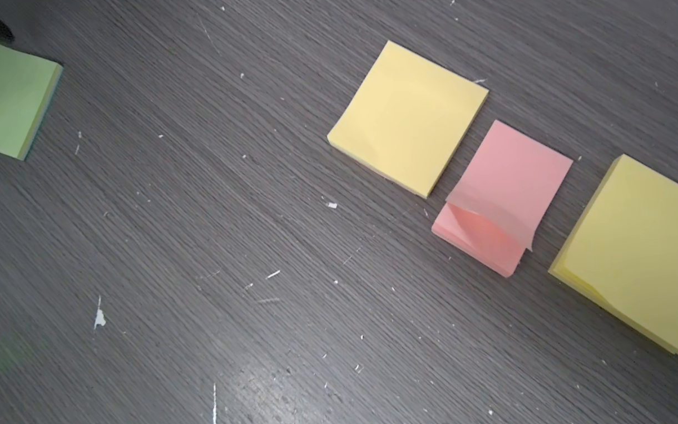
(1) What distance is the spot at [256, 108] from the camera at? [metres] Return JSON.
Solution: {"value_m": 0.277}
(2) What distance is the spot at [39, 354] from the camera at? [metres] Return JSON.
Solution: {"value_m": 0.277}
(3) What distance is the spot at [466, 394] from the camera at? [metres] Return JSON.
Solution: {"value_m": 0.206}
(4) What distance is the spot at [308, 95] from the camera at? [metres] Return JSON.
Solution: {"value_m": 0.270}
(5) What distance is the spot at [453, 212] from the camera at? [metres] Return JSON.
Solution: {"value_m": 0.211}
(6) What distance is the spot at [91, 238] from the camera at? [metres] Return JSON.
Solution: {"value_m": 0.286}
